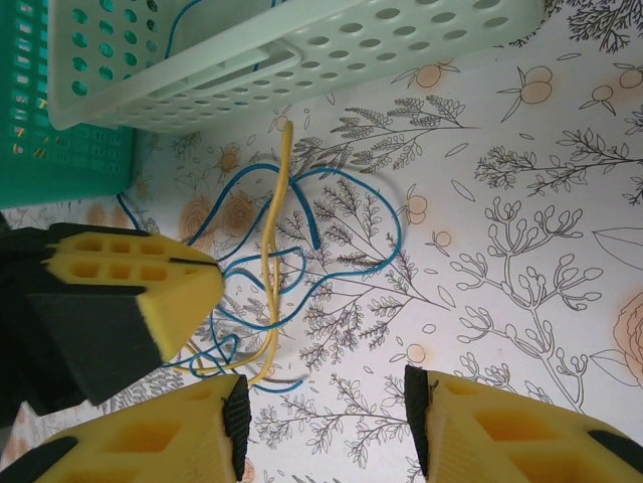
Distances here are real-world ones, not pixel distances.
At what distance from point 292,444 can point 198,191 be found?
0.174 meters

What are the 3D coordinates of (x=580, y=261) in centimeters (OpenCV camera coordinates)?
(9.7, 0.8, 14.7)

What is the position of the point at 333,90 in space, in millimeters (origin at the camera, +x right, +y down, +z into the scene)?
(5, -79, 206)

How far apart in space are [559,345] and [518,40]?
0.124 metres

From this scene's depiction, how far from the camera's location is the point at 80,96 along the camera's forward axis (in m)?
0.239

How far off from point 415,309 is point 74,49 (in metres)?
0.245

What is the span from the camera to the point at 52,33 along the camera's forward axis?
223mm

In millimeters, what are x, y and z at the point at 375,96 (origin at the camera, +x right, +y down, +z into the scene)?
(26, -73, 198)

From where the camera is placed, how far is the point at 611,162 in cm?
14.2

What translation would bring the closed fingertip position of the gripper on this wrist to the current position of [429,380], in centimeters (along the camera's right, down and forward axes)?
(2.1, -0.6, -1.2)

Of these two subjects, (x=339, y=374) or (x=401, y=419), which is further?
(x=339, y=374)

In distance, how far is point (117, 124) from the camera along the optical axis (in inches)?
9.56

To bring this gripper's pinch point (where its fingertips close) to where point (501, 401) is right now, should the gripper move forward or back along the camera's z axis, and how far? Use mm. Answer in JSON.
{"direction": "back", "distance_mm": 21}

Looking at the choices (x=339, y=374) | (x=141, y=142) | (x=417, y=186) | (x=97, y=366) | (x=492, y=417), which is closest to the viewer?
(x=492, y=417)

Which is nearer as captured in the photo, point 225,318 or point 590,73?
point 590,73

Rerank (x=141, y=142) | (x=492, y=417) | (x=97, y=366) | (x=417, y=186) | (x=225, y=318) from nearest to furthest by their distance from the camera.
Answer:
1. (x=492, y=417)
2. (x=97, y=366)
3. (x=417, y=186)
4. (x=225, y=318)
5. (x=141, y=142)

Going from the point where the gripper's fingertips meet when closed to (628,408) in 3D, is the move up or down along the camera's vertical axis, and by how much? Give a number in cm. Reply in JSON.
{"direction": "down", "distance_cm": 2.4}

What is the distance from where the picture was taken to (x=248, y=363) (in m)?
0.245

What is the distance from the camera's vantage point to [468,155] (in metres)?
0.172

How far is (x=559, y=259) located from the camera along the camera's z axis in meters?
0.151

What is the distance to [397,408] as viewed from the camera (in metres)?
0.188

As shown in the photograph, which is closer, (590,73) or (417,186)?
(590,73)

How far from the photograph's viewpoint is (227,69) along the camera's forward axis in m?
0.154

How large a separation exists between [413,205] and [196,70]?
11.0 centimetres

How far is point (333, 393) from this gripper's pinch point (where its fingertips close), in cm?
12.4

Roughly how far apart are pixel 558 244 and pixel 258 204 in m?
0.161

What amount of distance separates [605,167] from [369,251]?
0.103 meters
